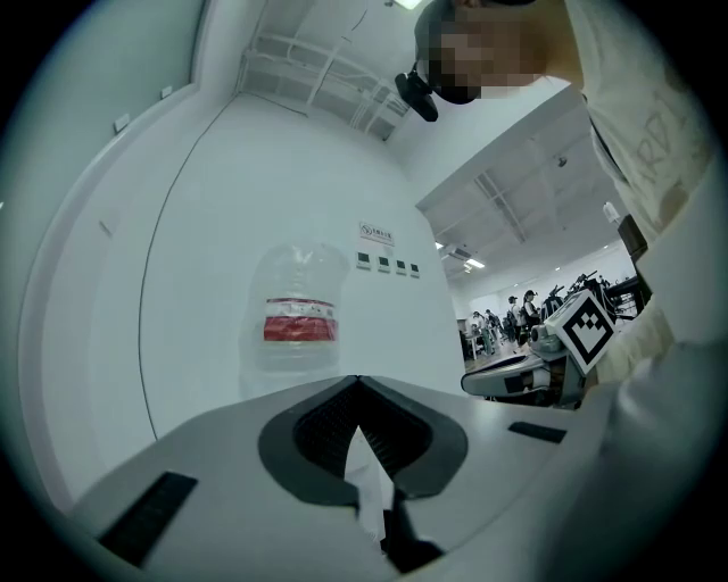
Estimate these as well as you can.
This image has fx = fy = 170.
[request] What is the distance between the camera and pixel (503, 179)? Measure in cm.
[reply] roughly 243 centimeters
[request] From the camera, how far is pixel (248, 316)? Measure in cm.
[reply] roughly 39 centimeters
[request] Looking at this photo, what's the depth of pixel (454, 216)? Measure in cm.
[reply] roughly 345 centimeters
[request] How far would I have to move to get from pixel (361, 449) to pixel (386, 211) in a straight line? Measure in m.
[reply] roughly 1.30 meters
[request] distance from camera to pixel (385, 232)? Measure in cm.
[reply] roughly 109 centimeters
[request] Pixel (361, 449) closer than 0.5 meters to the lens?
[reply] yes
